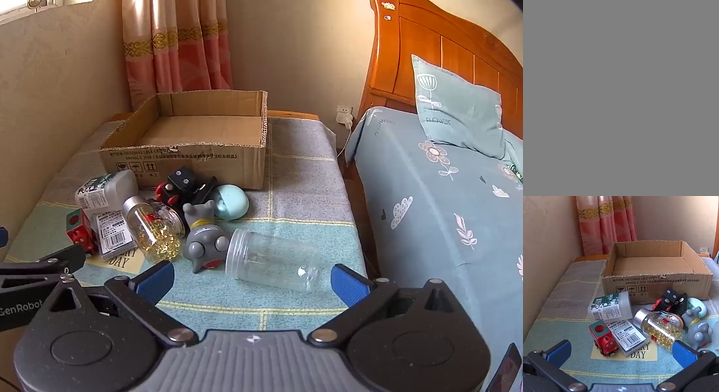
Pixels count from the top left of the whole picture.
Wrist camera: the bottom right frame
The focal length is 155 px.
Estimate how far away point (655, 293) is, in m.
0.341
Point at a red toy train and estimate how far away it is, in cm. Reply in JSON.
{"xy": [603, 339], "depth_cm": 24.7}
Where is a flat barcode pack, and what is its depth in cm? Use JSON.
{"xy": [628, 337], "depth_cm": 28.4}
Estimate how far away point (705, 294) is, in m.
0.333
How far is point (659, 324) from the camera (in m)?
0.260
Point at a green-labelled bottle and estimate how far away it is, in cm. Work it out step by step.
Location: (611, 306)
Edges: (588, 313), (630, 304)
Apparent size = √((630 − 588)² + (313 − 304)²) = 43 px
True size ≈ 8.4 cm
Depth = focal length × true size ÷ apparent size = 155 × 8.4 ÷ 43 = 30.3 cm
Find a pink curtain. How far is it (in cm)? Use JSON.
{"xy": [605, 206], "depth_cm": 55.4}
